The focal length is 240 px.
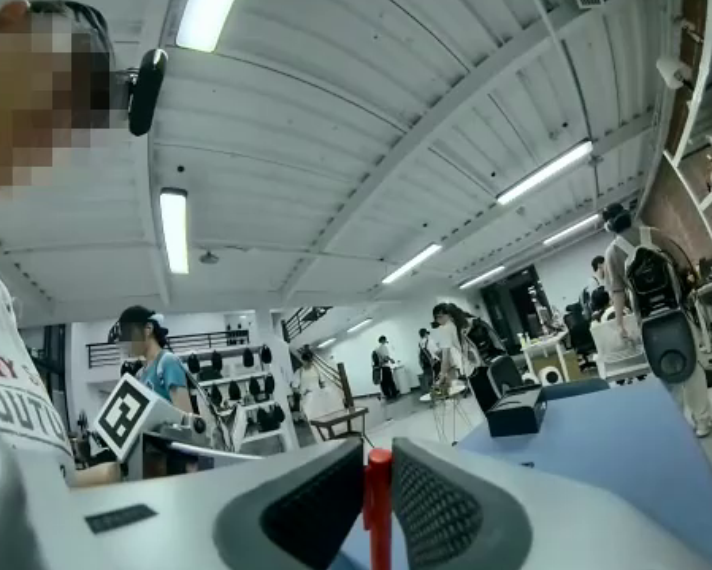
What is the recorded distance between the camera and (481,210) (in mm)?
3243

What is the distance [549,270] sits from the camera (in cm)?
422.9

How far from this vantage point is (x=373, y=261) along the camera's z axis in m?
3.833

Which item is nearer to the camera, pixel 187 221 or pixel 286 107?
pixel 286 107

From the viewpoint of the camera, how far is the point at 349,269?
3.993 metres

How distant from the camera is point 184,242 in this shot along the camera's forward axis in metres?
1.884

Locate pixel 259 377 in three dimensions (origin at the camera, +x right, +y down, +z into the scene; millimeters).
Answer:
(-1311, 1195, 2957)

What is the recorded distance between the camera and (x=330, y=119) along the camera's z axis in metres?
1.667

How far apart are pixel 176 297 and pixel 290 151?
291.6 cm

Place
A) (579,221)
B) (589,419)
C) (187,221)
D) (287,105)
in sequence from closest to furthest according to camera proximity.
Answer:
(589,419) → (287,105) → (187,221) → (579,221)

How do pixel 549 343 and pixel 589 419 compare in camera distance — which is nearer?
pixel 589 419

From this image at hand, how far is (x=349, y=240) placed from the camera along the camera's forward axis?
327.9 cm

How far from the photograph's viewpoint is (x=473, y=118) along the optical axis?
70.70 inches

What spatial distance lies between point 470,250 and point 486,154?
251.9cm

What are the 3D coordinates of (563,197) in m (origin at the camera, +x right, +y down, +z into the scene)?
(3.509, -1.626, 3.178)

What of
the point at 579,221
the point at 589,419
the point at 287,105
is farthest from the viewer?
the point at 579,221

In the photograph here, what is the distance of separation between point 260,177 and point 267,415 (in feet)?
8.923

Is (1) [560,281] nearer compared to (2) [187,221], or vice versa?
(2) [187,221]

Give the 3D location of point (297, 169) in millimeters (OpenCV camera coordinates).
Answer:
(-525, -1024, 2034)

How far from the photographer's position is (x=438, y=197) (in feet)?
9.291

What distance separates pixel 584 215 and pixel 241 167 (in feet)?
18.175

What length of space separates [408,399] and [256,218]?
158.64 inches

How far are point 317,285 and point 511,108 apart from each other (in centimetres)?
369.4
